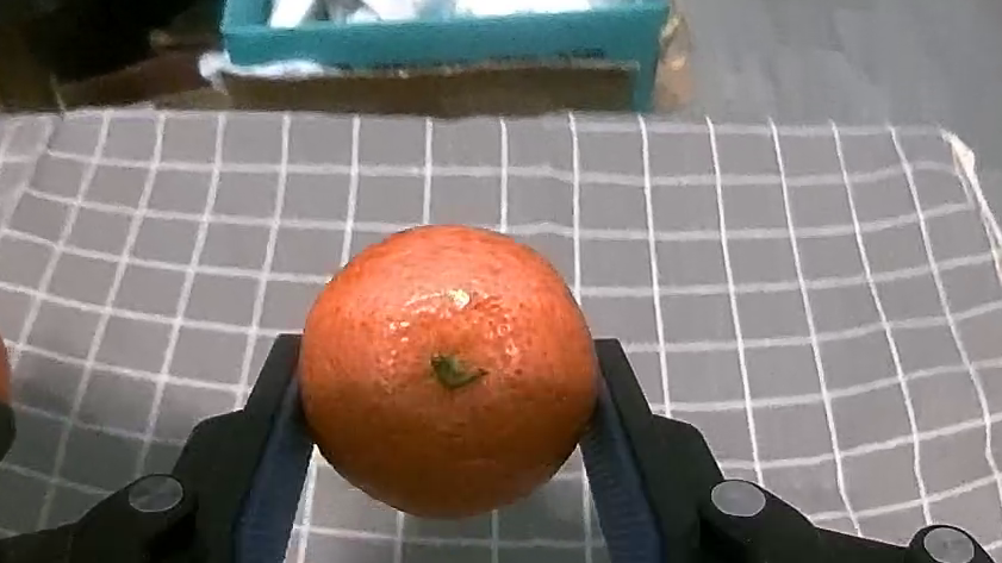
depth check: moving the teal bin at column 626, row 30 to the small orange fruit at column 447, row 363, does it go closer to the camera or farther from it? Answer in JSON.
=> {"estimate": "closer"}
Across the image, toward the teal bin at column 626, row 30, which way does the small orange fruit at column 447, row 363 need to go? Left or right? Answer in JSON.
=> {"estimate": "right"}
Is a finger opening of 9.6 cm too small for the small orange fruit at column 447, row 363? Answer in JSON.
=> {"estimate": false}
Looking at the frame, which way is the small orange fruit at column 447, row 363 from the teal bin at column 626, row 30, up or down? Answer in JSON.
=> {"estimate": "down"}
